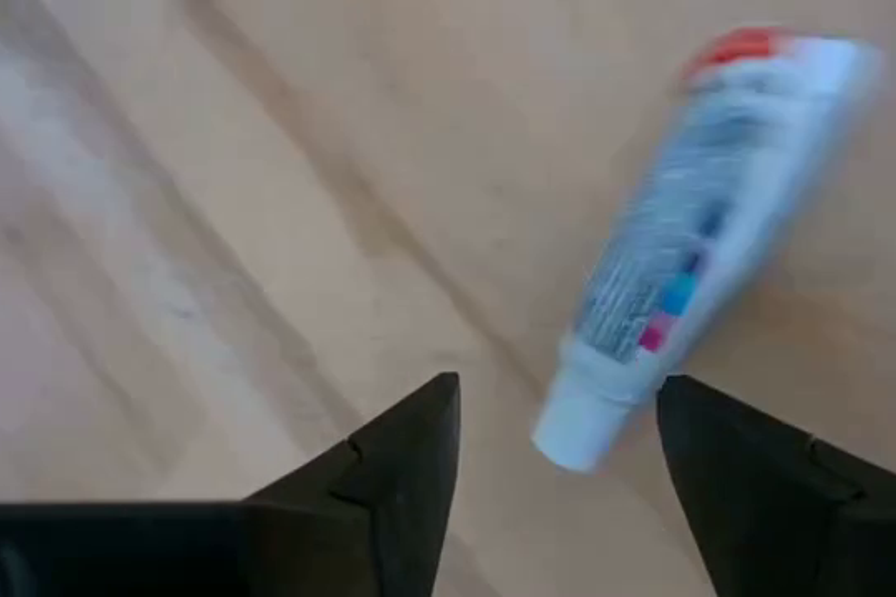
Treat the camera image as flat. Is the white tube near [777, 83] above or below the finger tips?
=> above
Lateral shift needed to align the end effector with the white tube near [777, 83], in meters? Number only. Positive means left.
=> -0.040
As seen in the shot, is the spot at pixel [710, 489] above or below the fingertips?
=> below
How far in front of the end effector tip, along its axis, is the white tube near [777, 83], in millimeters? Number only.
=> 12
